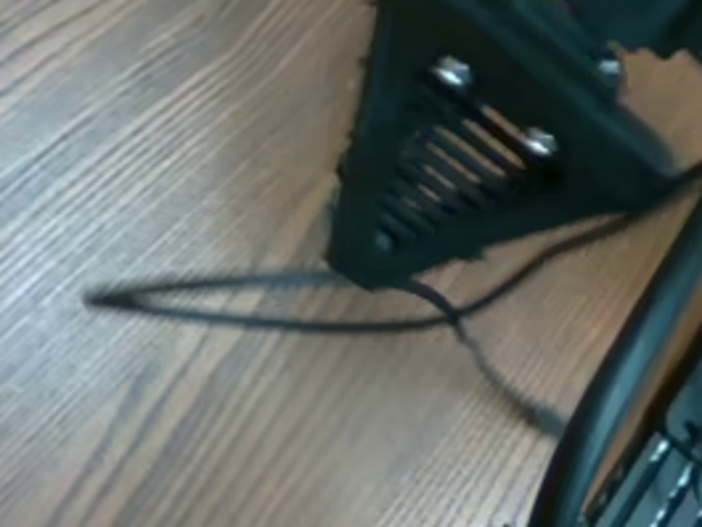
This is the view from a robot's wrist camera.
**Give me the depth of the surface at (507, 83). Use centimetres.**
15.8cm.

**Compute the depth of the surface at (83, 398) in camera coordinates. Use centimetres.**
38.2cm.

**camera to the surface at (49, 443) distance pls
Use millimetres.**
377mm.

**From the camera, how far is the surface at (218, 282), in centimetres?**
40.2cm.

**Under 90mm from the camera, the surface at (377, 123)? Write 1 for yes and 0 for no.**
0

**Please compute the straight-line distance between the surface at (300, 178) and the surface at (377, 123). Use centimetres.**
24.1cm.

